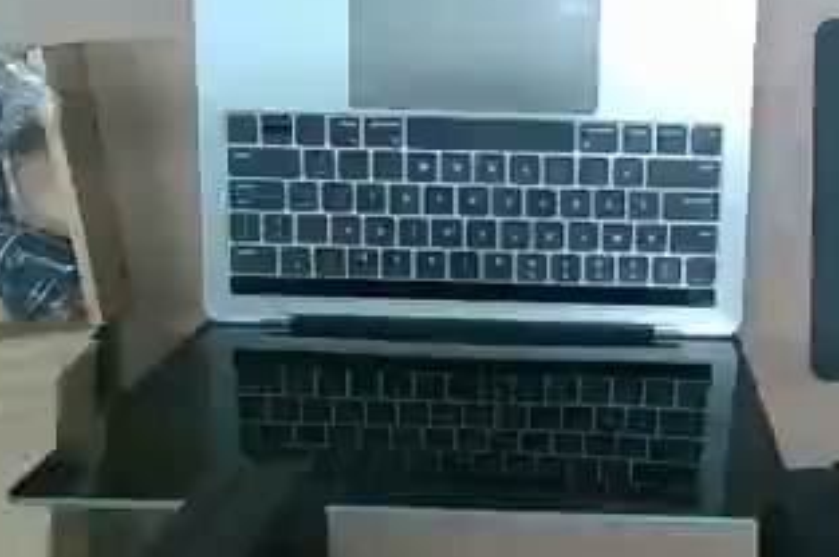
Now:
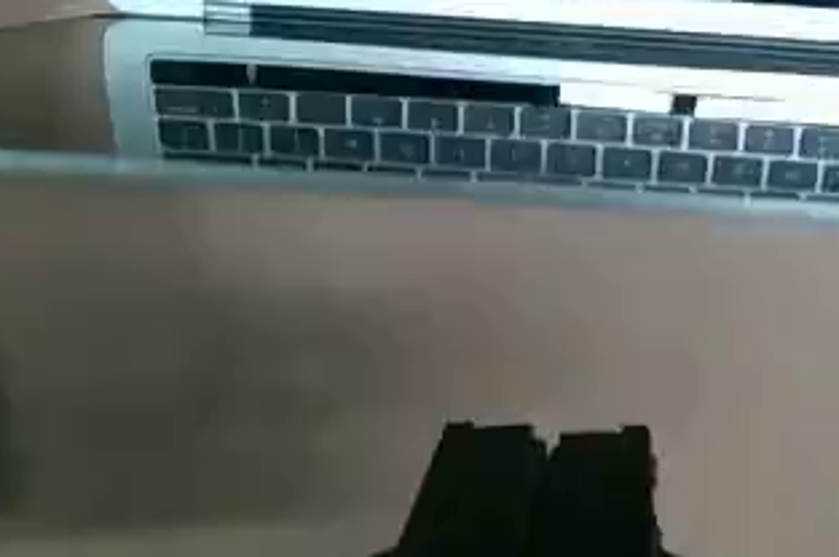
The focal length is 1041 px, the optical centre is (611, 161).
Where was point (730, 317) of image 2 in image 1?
hidden
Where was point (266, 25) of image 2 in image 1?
[299, 327]
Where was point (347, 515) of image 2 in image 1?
out of view
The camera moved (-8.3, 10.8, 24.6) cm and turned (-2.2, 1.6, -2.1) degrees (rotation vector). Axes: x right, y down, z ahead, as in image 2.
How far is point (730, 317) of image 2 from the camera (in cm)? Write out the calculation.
Match in image 1: hidden, so can't triangulate
Estimated depth ≈ 36.6 cm
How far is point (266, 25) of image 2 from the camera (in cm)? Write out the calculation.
Match in image 1: (299, 327)
Lens distortion: small
Without the rotation = (299, 327) rotated by (2.2, -1.6, 2.1) degrees = (264, 275)
Parallax in y = 275 − 25 = 250 px
Pixels from centre = 275 − 161 = 114 px
Depth = (focal length × move down − pixels from centre × move ahead) / parallax = (1041 × 10.8 − 114 × 24.6) / 250 = (11242.8 − 2804.4) / 250 = 8438.4 / 250 = 33.8 cm
